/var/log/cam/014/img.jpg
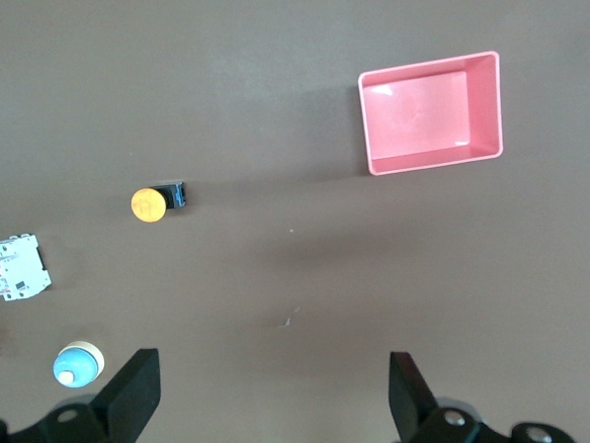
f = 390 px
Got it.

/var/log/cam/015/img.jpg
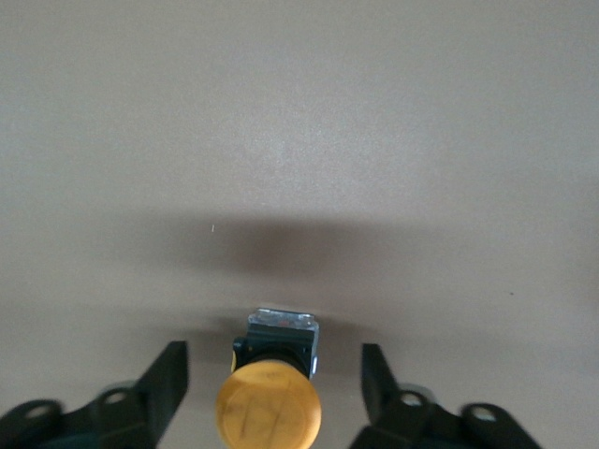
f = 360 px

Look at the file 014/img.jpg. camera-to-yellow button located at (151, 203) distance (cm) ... 44.2
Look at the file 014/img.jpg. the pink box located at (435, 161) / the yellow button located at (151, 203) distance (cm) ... 32.3
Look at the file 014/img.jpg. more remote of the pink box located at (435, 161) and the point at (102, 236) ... point at (102, 236)
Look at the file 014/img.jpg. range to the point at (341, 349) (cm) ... 56.5
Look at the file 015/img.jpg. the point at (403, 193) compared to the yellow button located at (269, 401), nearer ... yellow button located at (269, 401)
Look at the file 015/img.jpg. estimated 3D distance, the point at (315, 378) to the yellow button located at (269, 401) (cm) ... 8.8
